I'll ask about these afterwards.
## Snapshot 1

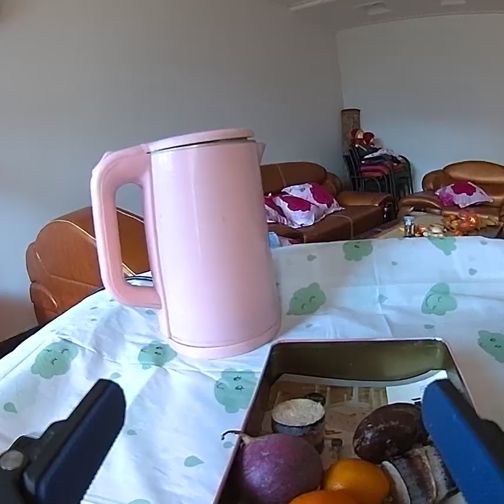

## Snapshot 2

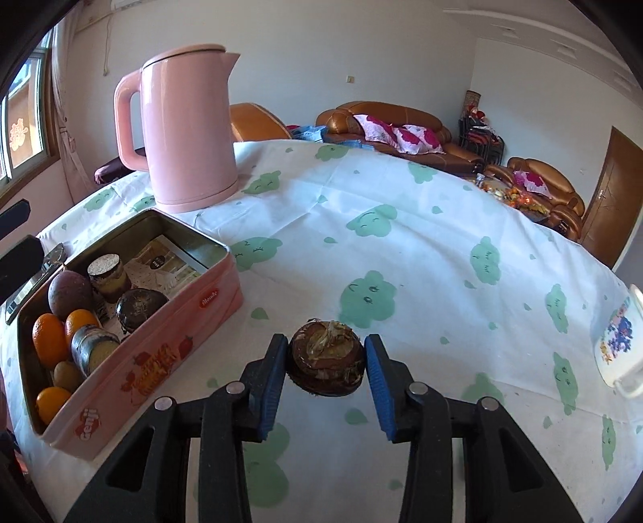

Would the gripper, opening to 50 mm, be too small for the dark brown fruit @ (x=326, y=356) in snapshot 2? No.
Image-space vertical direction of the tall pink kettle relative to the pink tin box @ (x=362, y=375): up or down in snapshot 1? up
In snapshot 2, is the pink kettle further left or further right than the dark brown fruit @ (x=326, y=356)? left
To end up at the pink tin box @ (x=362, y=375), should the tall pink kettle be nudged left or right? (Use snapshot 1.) right
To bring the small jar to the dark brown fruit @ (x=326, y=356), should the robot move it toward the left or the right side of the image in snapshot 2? right
